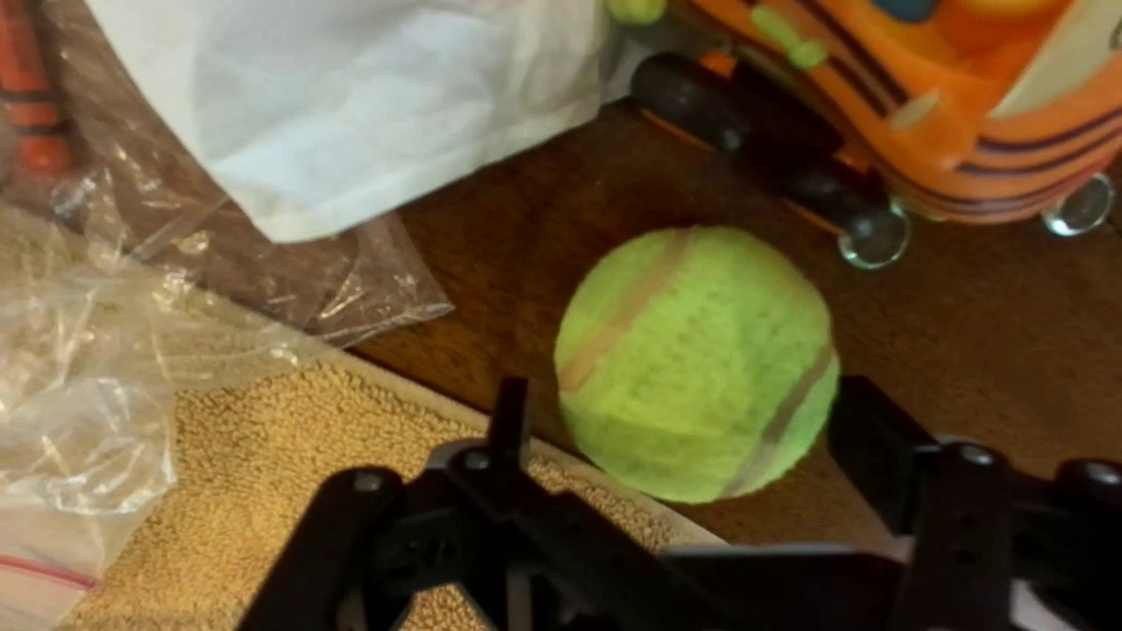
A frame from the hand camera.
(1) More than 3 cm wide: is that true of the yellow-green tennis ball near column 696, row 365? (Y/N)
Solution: Y
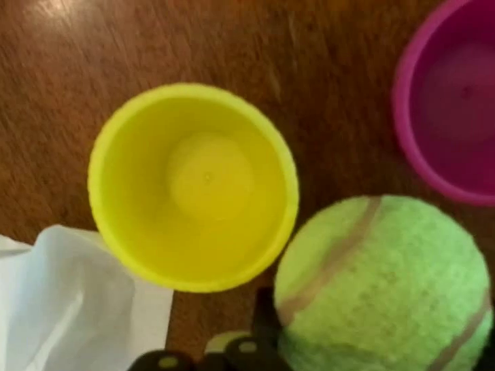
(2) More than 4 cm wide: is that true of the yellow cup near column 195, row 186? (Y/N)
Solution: Y
